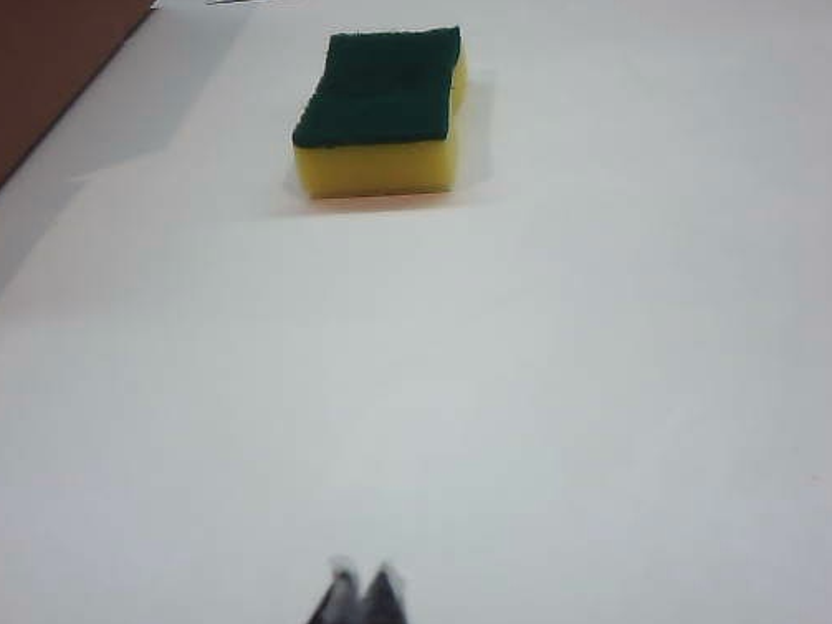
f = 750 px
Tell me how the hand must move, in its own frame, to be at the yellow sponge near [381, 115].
Left: 0.9 in, down: 1.2 in and forward: 10.5 in
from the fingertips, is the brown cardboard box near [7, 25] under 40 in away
Yes
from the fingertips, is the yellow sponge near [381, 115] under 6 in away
No
